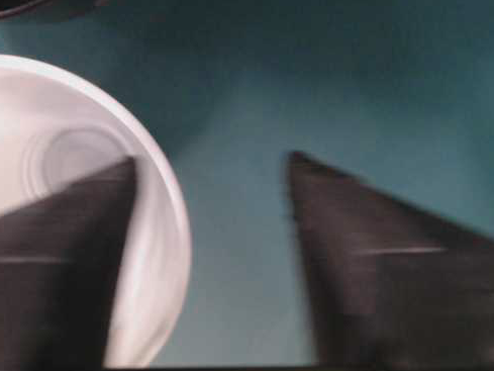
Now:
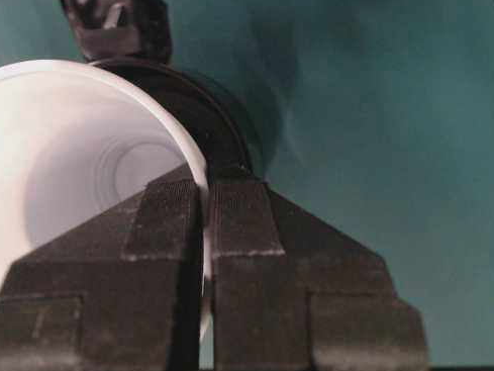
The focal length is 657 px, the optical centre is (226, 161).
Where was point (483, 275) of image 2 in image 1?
[435, 44]
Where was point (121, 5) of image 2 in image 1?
out of view
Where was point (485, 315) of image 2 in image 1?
[435, 93]
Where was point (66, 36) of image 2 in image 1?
out of view
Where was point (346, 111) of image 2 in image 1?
out of view
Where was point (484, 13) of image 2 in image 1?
out of view
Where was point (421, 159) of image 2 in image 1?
out of view
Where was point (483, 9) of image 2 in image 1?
out of view
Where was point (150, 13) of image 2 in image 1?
out of view
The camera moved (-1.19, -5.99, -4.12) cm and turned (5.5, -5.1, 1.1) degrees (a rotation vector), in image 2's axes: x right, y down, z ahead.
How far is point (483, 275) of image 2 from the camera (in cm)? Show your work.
In image 1: (435, 44)
Lens distortion: small
With the camera's turn undone = (435, 44) rotated by (-5.5, 5.1, -1.1) degrees = (497, 101)
Parallax in y = 101 - 275 = -174 px
Pixels from centre = 101 - 161 = -60 px
Depth = (focal length * move down - pixels from centre * move ahead) / parallax = (657 * (-5.99) - (-60) * (-4.12)) / (-174) = (-3935.43 - 247.2) / (-174) = -4182.63 / (-174) = 24.0 cm
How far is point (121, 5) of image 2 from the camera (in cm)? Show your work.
In image 1: out of view, so can't triangulate
Estimated depth ≈ 17.9 cm
